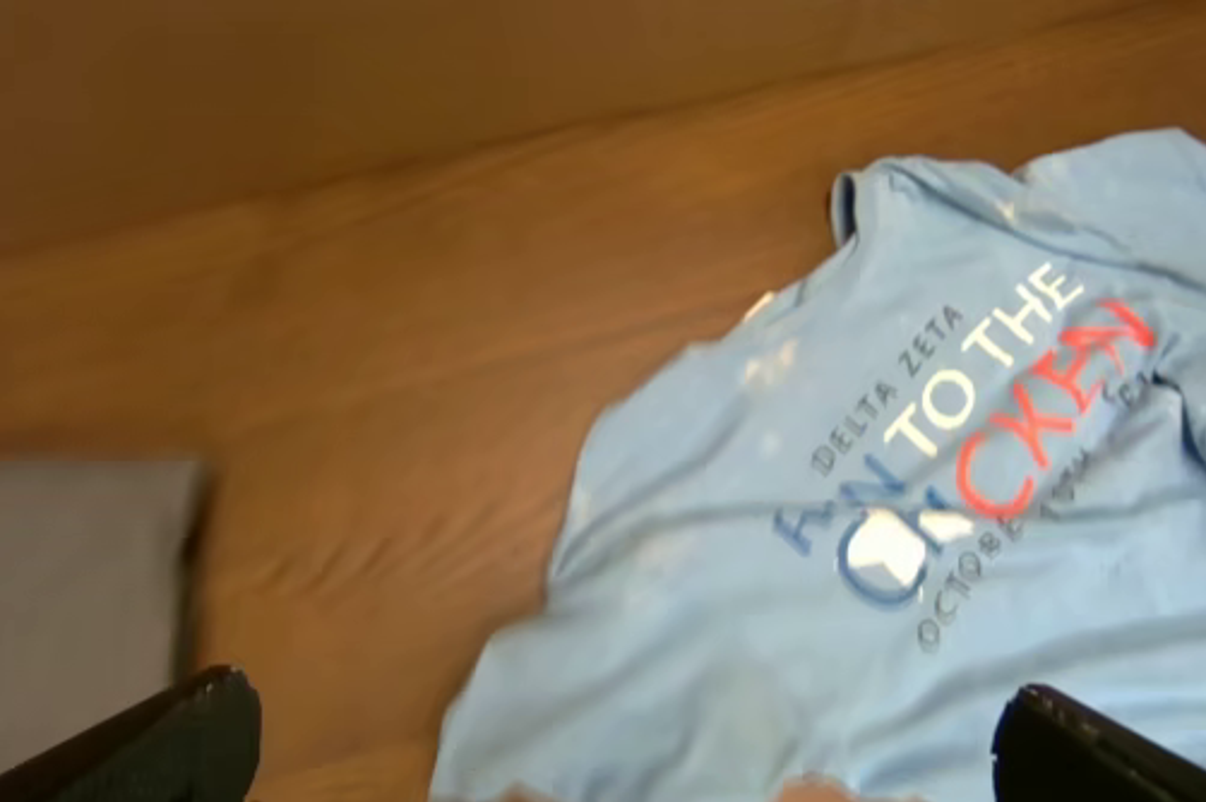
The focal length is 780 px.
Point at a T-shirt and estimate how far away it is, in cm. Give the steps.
Location: (947, 493)
Edge pixels: (912, 160), (914, 796)
Size in pixels = √((914 - 912)² + (796 - 160)²) = 636 px
Real size ≈ 42.0 cm
Distance from the camera = focal length · real size / size in pixels = 780 · 42.0 / 636 = 51.5 cm
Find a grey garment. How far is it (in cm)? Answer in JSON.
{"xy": [18, 551], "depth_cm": 39.1}
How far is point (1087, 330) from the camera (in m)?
0.542
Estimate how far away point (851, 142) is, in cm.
58.6
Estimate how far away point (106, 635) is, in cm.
38.0
